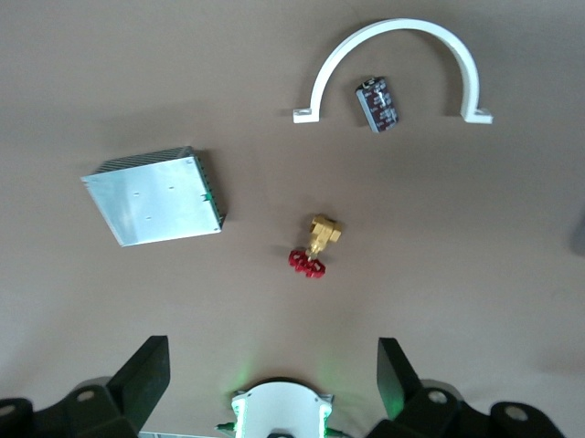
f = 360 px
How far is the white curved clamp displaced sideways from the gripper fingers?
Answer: 18.5 centimetres to the right.
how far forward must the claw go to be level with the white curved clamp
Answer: 19.9 centimetres.
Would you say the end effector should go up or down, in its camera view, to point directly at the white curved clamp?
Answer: Up.
